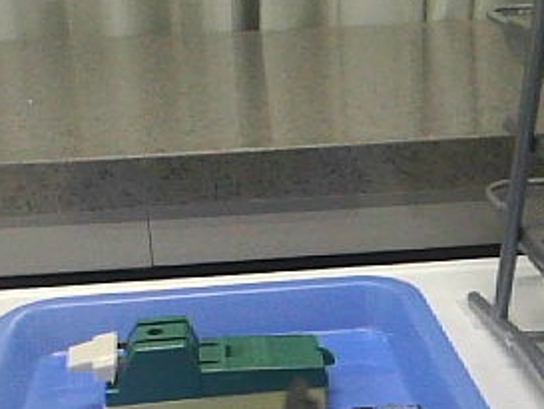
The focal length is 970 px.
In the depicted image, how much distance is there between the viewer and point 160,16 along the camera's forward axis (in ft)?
4.459

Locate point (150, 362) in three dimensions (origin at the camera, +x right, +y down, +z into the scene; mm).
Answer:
(-64, 83, 509)

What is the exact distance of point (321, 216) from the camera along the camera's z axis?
0.734 meters

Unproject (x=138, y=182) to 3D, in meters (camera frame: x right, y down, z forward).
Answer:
(-0.097, -0.016, 0.712)

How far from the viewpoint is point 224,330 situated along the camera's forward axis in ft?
2.034

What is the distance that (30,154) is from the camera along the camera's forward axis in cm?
72.1

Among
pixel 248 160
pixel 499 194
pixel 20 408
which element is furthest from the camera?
pixel 248 160

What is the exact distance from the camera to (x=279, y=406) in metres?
0.523

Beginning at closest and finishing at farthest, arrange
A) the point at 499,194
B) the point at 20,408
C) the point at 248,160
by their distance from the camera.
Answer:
1. the point at 20,408
2. the point at 499,194
3. the point at 248,160

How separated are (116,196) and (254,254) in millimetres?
112

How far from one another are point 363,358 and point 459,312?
9.7cm

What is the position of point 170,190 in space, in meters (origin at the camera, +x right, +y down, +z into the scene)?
(-0.074, -0.010, 0.716)

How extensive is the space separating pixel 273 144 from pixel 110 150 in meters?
0.120

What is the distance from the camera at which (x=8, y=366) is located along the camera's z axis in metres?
0.556

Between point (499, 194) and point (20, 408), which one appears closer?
point (20, 408)

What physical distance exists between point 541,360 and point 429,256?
0.230 metres

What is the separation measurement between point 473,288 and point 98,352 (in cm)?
28.6

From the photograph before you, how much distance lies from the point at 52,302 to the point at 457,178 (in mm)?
308

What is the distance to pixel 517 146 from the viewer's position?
0.552 metres

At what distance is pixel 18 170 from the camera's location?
0.702 metres

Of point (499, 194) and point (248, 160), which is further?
point (248, 160)

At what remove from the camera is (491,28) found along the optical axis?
1.243 m
